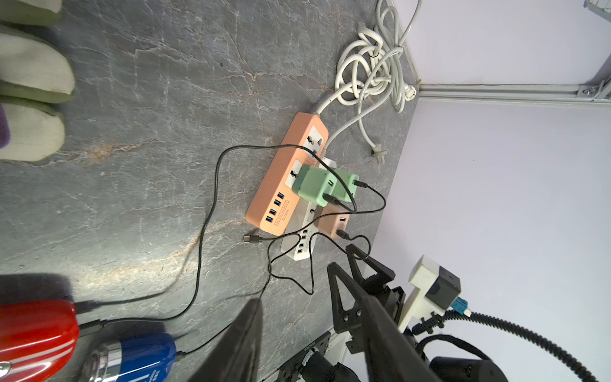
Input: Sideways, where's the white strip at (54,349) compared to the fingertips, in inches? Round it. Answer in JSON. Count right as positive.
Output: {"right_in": -7}
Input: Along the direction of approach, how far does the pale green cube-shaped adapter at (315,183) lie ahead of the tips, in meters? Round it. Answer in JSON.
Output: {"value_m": 0.18}
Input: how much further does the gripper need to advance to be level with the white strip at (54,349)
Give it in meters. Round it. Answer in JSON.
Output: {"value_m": 0.02}
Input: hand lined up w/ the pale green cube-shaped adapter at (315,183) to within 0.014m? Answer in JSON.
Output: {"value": false}
